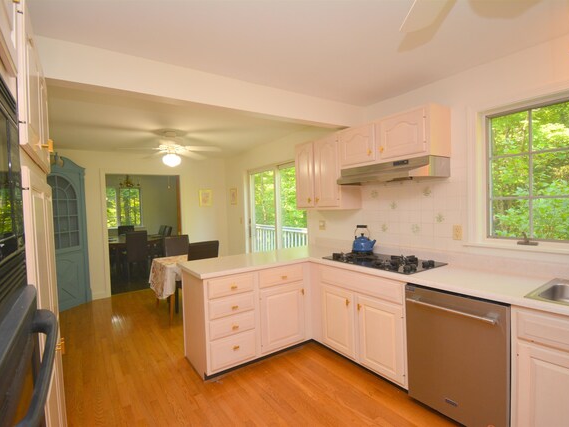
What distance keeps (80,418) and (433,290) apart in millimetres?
2457

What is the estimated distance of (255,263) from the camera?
271cm

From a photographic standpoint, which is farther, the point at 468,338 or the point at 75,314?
the point at 75,314

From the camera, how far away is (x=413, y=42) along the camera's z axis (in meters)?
1.91

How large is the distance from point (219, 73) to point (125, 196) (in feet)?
24.6

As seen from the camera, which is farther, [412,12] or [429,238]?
[429,238]

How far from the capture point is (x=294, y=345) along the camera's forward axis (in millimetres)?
2898

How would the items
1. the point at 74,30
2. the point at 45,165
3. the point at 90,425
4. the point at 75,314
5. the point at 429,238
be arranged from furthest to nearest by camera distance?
the point at 75,314 > the point at 429,238 > the point at 90,425 > the point at 74,30 > the point at 45,165

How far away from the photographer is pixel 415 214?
8.82 feet

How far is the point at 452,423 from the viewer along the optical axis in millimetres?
1905

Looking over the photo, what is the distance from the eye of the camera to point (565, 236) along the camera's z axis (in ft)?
6.51

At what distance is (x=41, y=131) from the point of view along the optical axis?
50.6 inches

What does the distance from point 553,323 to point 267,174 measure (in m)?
4.03

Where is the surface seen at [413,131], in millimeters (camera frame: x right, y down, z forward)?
(980, -622, 2332)

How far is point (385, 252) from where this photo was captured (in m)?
2.95

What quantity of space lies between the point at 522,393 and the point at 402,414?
72cm

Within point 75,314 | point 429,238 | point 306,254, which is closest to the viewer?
point 429,238

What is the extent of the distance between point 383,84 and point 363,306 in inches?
72.1

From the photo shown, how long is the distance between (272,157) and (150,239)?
3212mm

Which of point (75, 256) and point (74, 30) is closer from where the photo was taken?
point (74, 30)

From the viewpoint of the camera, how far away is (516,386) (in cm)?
162

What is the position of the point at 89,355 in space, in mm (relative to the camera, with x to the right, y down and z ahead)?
(-1848, 1346, 2940)

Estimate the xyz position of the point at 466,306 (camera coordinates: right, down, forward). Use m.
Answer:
(1.05, 0.54, 1.77)
